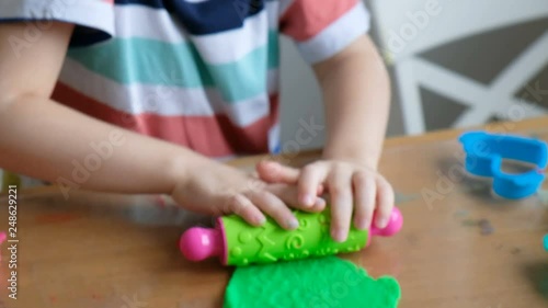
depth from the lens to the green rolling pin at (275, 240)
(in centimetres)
68.2
